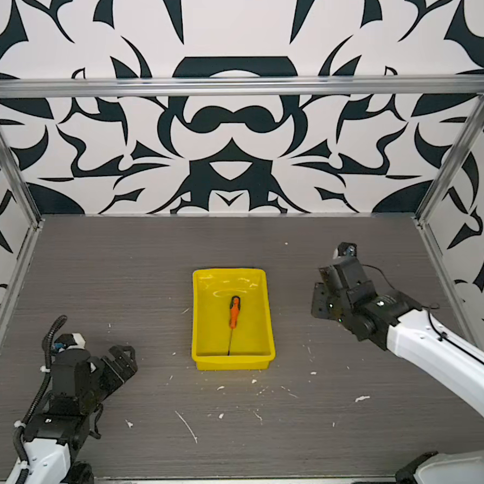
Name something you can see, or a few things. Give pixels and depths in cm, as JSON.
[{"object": "orange handled screwdriver", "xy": [235, 304], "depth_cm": 100.7}, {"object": "yellow plastic bin", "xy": [232, 329], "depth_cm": 98.3}]
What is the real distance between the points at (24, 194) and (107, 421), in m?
0.69
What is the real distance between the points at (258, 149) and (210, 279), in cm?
37.5
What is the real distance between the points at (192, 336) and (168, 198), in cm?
49.5
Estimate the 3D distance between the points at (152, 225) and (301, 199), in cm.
46.3
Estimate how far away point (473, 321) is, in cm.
105.5
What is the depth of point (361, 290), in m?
0.65
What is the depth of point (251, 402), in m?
0.88
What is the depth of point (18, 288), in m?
1.11
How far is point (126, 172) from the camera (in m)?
1.15
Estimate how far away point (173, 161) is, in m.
1.14
